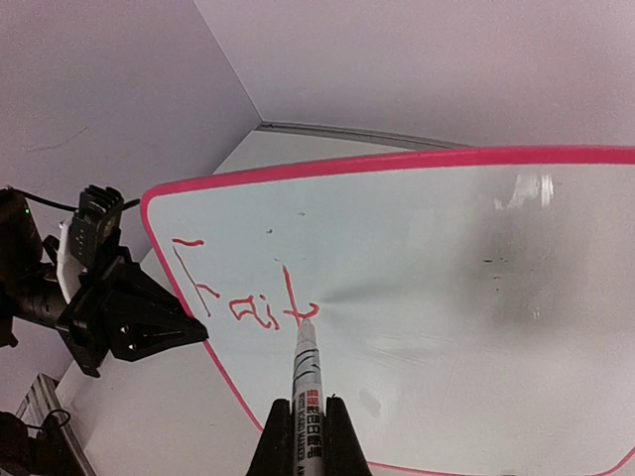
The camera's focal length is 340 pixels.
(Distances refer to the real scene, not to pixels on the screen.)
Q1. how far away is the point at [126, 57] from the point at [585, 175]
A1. ~25.9 inches

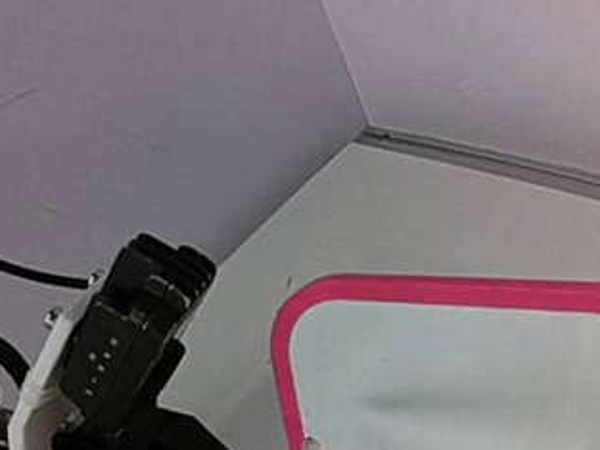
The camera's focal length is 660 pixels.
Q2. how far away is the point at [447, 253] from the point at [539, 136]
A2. ~6.3 inches

